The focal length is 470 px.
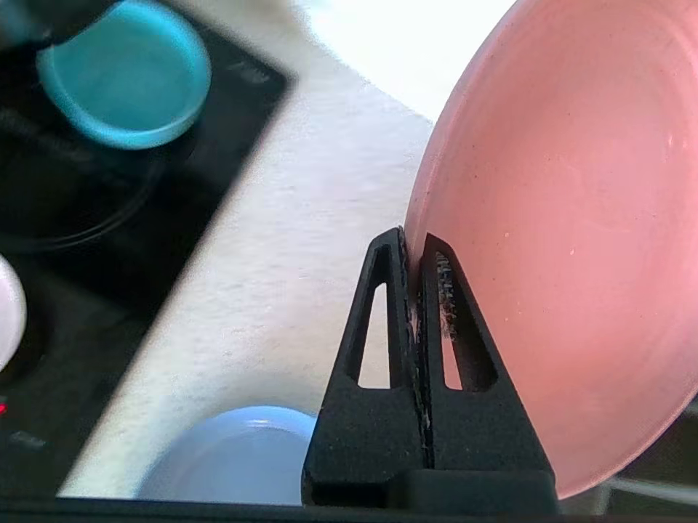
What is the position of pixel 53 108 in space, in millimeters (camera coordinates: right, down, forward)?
(-254, -132, 410)

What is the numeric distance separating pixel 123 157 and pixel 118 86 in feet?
0.203

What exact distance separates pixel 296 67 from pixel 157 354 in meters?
0.317

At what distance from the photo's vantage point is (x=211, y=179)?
0.448m

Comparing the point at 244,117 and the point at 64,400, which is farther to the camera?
the point at 244,117

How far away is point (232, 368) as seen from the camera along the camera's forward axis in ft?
1.397

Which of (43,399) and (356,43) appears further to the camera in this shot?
(356,43)

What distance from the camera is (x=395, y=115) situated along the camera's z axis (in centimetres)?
52.9

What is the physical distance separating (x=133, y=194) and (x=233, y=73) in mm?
157

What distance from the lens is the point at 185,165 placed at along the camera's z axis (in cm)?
44.1

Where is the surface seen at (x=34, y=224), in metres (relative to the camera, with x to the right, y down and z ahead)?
(-0.257, -0.030, 0.389)

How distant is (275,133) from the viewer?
479 mm

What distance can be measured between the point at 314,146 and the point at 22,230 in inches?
10.62

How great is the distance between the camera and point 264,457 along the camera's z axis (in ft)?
1.400

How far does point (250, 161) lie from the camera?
18.28 inches

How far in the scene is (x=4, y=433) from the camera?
1.175 ft

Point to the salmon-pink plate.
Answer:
(604, 240)
